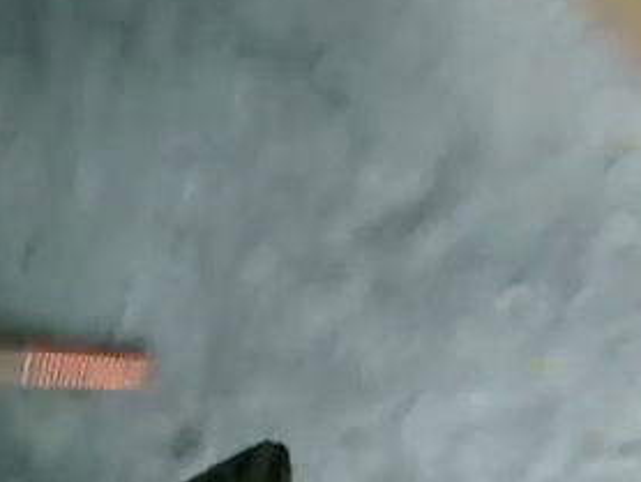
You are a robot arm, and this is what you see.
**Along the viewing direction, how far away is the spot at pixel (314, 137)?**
280 mm

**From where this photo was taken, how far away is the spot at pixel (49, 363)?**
254 mm

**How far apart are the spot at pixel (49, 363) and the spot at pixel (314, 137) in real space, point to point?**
90 mm

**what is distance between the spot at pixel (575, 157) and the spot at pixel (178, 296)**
117 mm

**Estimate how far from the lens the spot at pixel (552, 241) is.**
284 mm

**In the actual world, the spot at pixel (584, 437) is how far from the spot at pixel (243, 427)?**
91 mm

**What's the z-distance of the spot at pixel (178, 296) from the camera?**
264 mm

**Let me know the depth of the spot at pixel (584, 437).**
273 mm

